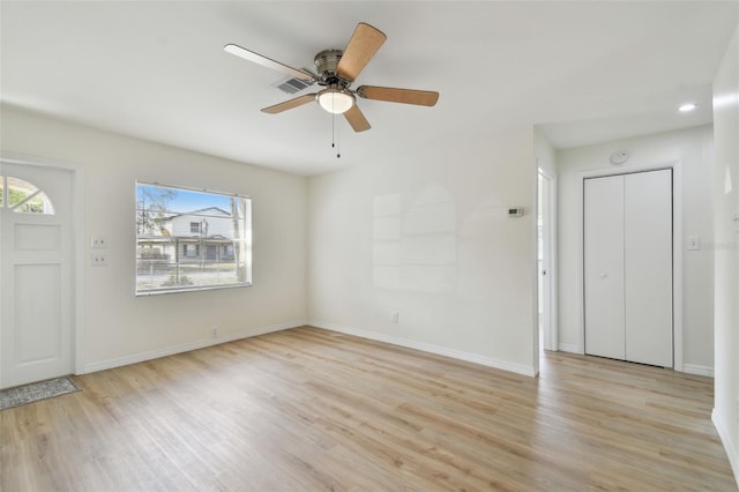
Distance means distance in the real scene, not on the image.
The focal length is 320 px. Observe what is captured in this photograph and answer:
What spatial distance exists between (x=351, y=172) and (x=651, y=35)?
362cm

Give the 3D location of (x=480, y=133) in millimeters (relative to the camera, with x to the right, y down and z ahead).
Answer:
(1225, -1237, 3498)

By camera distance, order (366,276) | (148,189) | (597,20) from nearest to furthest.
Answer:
(597,20), (148,189), (366,276)

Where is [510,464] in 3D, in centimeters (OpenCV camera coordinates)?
(84, 131, 190)

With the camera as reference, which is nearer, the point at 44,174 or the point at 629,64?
the point at 629,64

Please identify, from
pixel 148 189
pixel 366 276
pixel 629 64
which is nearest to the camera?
pixel 629 64

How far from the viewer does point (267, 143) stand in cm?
381

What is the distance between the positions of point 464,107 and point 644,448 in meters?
2.85

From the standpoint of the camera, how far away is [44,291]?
3160mm

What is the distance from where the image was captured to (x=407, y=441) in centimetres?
214

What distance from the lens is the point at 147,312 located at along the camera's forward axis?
372 centimetres

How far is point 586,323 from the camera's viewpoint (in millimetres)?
3898

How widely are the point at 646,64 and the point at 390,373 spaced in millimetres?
3284

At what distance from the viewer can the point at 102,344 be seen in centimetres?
339

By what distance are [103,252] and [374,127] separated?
126 inches

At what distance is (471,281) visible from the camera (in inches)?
144

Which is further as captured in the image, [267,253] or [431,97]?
[267,253]

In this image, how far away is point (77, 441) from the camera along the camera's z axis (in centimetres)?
215

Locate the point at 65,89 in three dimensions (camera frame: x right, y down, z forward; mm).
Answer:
(-2429, -1249, 2541)

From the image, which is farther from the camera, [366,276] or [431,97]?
[366,276]

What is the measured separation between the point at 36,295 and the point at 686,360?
6585 mm

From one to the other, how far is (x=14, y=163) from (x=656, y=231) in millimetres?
6525

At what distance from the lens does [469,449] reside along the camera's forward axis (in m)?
2.04
